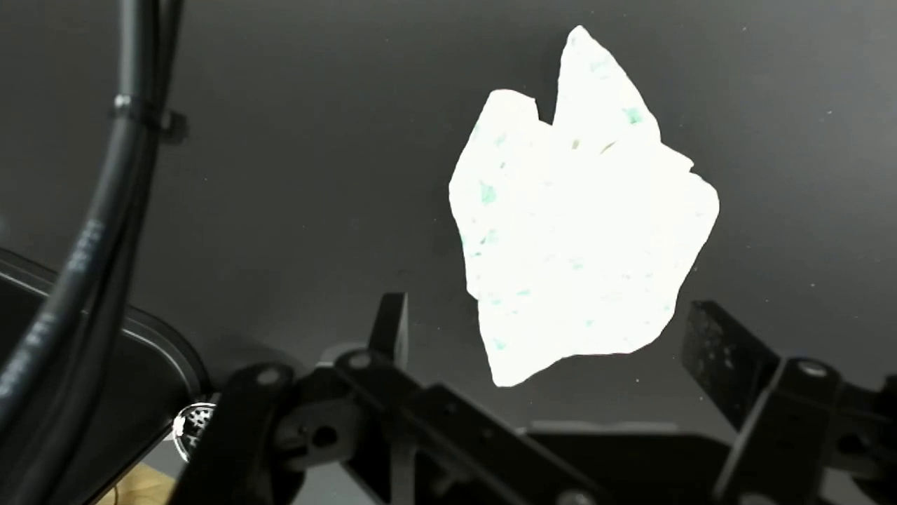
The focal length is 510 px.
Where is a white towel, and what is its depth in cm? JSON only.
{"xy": [581, 231], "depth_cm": 32.0}
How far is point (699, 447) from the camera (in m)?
0.093
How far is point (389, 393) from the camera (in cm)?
10.1
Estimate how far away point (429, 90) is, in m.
0.334
